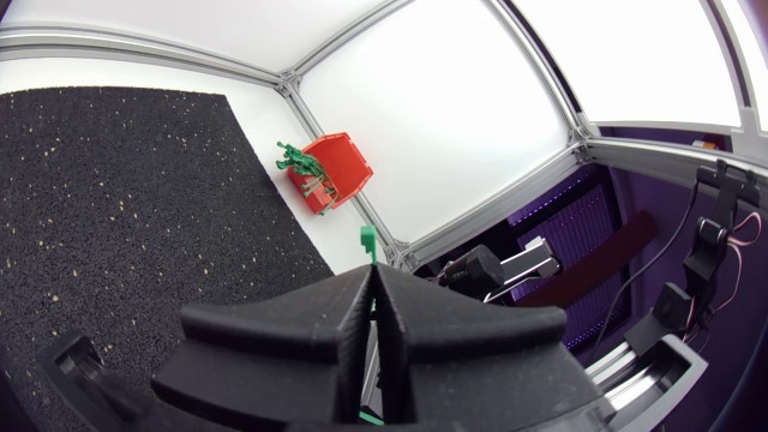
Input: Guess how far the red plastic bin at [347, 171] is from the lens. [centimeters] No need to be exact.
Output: 76
